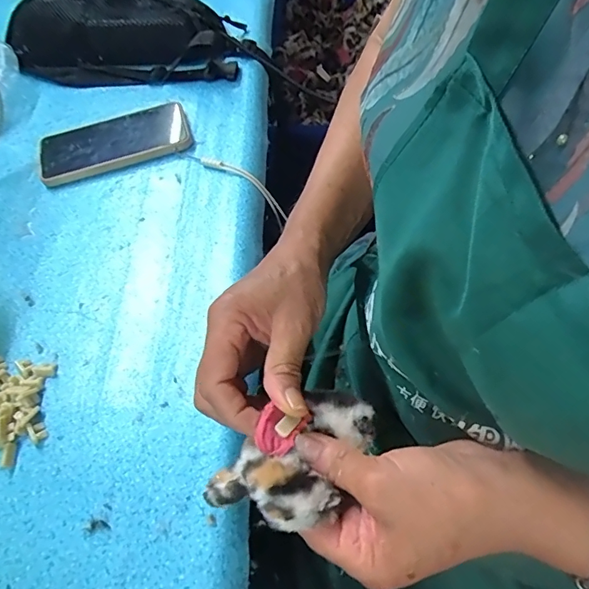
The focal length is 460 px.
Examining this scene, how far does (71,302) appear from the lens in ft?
1.342

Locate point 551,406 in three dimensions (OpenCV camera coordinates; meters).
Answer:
(0.095, 0.042, 0.169)

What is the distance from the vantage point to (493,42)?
6.61 inches

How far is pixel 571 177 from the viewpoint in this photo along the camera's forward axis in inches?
6.08

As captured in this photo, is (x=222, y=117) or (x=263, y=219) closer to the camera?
(x=263, y=219)

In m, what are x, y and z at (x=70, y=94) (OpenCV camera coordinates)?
(-0.278, -0.248, 0.566)

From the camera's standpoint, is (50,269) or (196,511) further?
(50,269)

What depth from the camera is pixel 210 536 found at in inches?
11.85

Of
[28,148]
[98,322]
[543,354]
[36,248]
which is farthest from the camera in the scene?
[28,148]

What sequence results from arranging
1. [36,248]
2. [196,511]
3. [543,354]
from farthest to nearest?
1. [36,248]
2. [196,511]
3. [543,354]

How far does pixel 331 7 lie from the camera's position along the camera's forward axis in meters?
1.105

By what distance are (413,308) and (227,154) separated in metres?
0.332

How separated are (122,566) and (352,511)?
0.163m

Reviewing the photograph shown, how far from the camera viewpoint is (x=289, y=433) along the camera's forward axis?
263mm

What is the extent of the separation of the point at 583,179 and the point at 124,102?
53.2 centimetres

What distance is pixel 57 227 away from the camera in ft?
1.489

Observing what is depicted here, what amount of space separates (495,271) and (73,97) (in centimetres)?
57.2

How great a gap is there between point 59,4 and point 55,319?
0.403 metres

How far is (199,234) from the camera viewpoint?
43.8 centimetres

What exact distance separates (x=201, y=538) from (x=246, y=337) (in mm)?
140

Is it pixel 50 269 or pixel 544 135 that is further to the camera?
pixel 50 269

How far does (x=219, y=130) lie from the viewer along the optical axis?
513mm

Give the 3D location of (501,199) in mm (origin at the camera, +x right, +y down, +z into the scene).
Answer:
(76, -35, 168)
